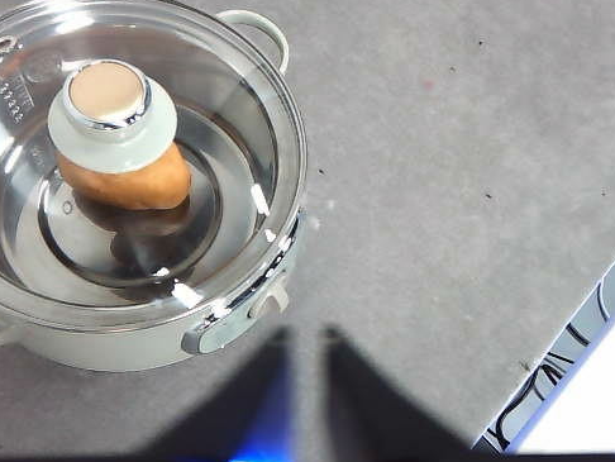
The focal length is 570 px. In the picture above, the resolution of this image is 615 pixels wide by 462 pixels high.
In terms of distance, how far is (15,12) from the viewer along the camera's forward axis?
0.379 metres

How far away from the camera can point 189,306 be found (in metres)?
0.335

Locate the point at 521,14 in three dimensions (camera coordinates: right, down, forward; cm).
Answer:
(24.2, -24.5, 65.1)

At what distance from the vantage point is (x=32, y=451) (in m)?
0.414

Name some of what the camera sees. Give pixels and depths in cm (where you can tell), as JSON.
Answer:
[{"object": "pot", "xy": [82, 347], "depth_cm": 35.1}, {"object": "lid", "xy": [233, 113], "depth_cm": 43.9}, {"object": "potato", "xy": [138, 181]}]

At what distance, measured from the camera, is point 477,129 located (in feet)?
1.912

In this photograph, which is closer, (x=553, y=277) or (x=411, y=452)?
(x=411, y=452)

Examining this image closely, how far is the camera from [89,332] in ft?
1.060

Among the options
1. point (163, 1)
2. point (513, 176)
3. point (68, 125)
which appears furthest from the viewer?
point (513, 176)

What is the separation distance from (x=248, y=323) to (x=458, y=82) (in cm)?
35.5

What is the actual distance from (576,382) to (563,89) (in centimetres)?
31.2

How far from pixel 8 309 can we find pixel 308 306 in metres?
0.236

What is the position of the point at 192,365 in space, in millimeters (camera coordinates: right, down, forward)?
(-90, 106, 454)

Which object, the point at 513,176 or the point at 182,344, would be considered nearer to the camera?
the point at 182,344

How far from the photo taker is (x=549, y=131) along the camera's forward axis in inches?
23.49

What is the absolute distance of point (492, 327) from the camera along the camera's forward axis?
50.6 centimetres

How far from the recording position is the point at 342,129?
55.7cm

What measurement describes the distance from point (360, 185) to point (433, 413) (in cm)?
21.0
